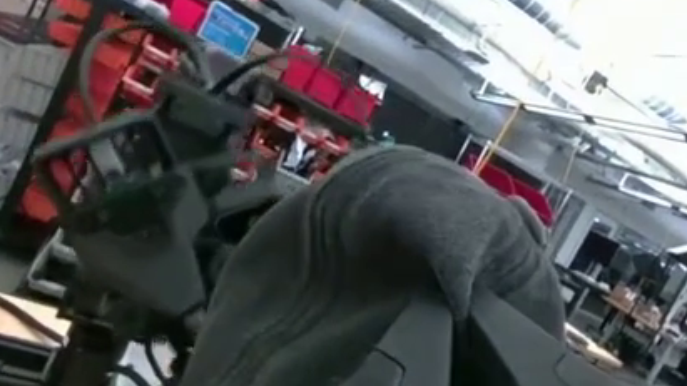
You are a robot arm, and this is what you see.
Of point (355, 89) and point (562, 22), which one is farther from the camera?
point (562, 22)
Roughly how far is point (617, 27) from point (355, 89) in the actual scene? Round it.
355 centimetres
Distance from camera to point (666, 111): does it exceed 300 centimetres? Return a boolean.
true
